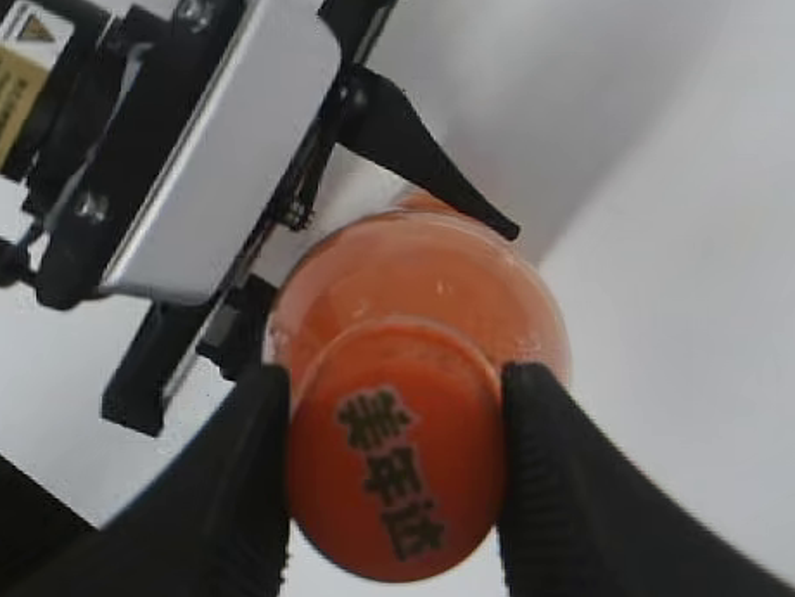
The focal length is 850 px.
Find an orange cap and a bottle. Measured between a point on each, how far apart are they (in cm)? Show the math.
Orange cap: pixel (396, 450), depth ≈ 10.6 cm
Bottle: pixel (396, 324), depth ≈ 11.7 cm
Difference in the image plane ≈ 1.5 cm
Depth difference = 11.7 - 10.6 = 1.1 cm
Total distance = √(difference in the image plane² + depth difference²) = √(1.5² + 1.1²) = 1.9 cm
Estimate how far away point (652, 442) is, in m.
0.345
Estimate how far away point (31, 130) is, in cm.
22.1
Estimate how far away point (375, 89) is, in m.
0.256
